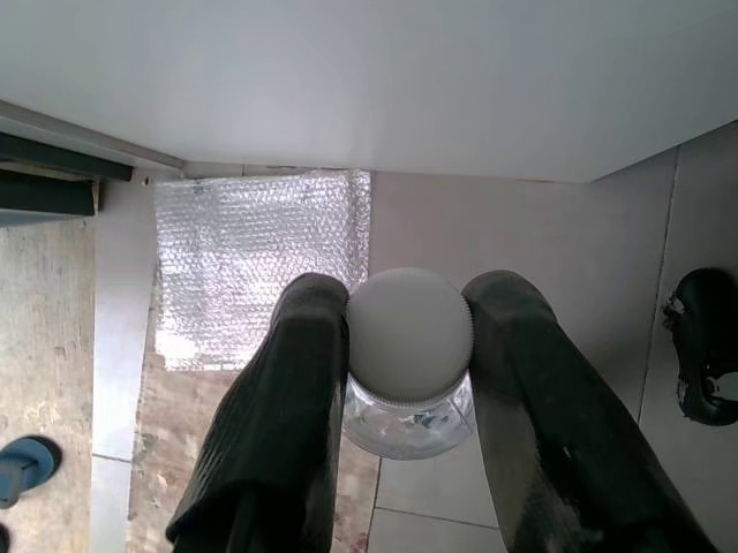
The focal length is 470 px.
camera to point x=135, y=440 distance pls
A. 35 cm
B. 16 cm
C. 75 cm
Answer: C.
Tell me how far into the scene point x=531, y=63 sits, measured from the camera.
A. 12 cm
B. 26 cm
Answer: B.
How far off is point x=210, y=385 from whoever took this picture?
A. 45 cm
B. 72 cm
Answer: B.
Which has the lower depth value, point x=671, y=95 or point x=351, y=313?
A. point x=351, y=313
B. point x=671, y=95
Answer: A.
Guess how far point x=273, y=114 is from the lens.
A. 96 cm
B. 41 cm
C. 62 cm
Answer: B.
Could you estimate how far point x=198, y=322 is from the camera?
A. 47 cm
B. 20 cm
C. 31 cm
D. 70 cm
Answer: D.
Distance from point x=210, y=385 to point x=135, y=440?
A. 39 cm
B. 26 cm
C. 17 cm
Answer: C.
